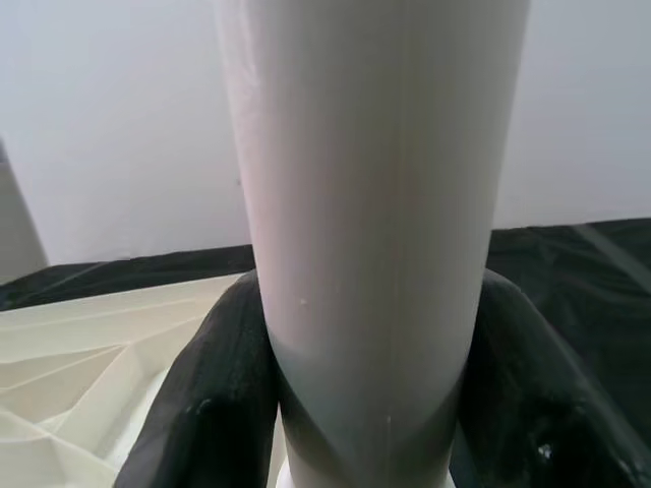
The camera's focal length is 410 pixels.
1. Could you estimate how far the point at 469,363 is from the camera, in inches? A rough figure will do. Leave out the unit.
3
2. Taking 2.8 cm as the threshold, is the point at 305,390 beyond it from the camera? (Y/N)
Y
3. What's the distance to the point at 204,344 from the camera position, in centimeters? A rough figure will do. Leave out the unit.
6
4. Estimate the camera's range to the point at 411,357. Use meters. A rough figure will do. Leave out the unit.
0.06
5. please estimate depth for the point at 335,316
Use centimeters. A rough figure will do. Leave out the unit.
6
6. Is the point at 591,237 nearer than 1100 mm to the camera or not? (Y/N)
Y
